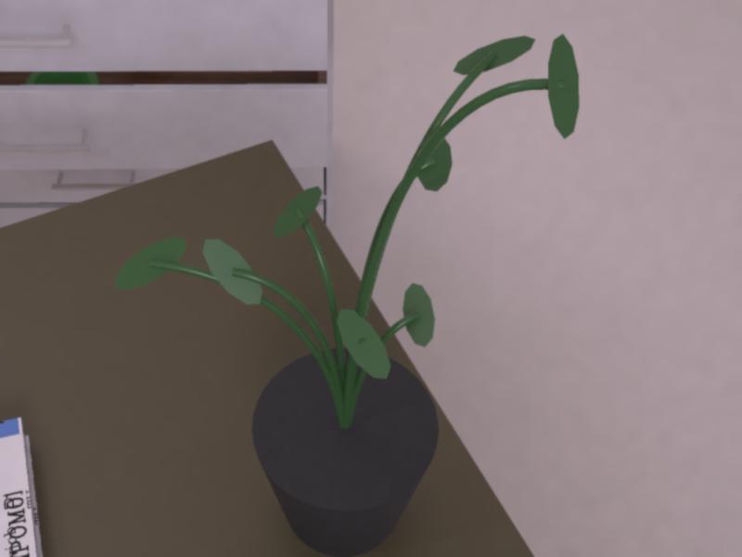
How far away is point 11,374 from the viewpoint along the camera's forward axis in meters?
0.708

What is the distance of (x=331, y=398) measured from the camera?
599 mm

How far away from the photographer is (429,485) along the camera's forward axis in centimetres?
66.9

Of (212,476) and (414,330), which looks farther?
(212,476)

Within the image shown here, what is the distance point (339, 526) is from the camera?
584 mm

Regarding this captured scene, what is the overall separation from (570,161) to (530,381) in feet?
1.746

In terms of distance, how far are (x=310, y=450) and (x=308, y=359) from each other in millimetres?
58

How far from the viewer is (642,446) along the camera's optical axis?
5.773 ft

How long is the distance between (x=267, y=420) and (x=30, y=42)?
0.838m

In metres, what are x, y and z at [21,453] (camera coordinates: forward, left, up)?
(0.647, 0.208, -0.104)

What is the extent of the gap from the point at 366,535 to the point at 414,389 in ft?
0.280

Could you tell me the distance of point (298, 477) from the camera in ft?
1.864

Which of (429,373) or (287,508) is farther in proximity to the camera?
(429,373)

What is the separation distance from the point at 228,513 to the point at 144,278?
0.213 metres

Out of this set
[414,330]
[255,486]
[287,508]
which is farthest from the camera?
[255,486]

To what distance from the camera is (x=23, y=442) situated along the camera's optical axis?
2.140 ft

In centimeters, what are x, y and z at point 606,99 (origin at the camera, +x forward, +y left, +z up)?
(227.0, -49.1, 37.3)

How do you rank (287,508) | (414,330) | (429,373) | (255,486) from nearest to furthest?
1. (414,330)
2. (287,508)
3. (255,486)
4. (429,373)

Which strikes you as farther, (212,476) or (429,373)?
(429,373)

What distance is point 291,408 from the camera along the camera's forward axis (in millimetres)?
594

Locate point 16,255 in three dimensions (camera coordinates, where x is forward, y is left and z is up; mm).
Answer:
(769, 251, 16)

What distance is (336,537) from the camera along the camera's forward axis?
1.973 ft

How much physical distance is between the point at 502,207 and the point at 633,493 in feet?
2.027
